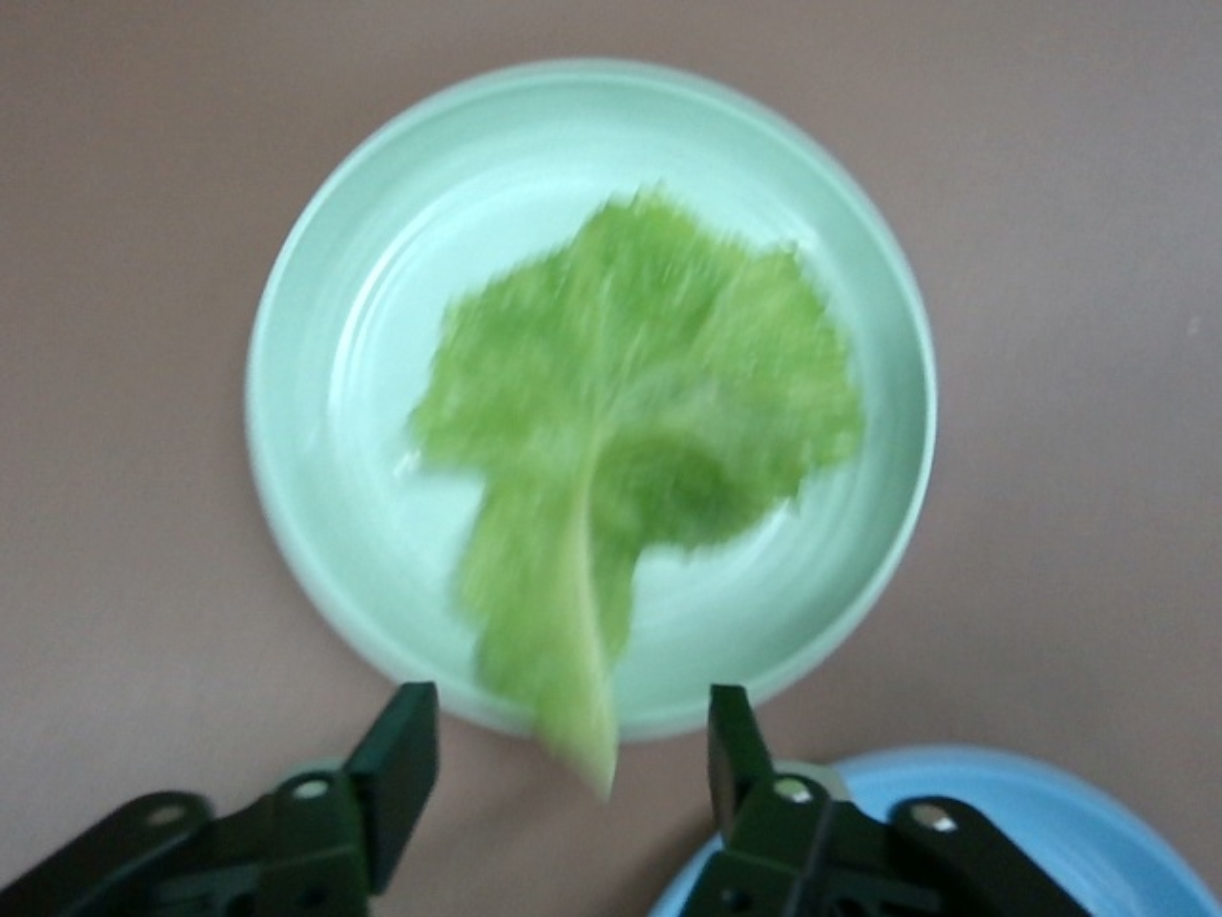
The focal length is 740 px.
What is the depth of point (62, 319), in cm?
22.5
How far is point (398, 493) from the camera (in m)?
0.215
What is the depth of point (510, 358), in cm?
22.5
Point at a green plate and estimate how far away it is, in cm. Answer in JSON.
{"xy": [489, 172], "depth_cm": 23.2}
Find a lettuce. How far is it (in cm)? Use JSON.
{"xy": [642, 390], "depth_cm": 22.2}
